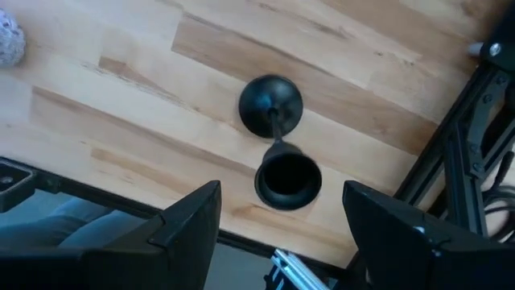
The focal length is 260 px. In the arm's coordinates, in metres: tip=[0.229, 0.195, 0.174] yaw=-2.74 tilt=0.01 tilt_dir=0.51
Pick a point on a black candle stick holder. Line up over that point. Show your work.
Black candle stick holder: pixel (288, 176)
Spot straight below the gripper: (283, 165)
Gap right in the image ≈ 0.003 m
Gap up in the image ≈ -0.007 m
Image right, in the arm's axes = (cos(yaw), sin(yaw)) = (cos(-2.74), sin(-2.74)) = (-0.920, -0.391)
Image up, in the arm's axes = (-sin(yaw), cos(yaw)) = (0.391, -0.920)
Move = gap right × image right + gap up × image up = 0.003 × (-0.920, -0.391) + (-0.007) × (0.391, -0.920) = (-0.005, 0.005) m
Target = tip + move = (0.229, 0.195) + (-0.005, 0.005) = (0.224, 0.200) m
Distance to move = √((-0.005)² + 0.005²) = 0.007 m
Lined up before moving (within 0.02 m)? 0.007 < 0.02, so yes
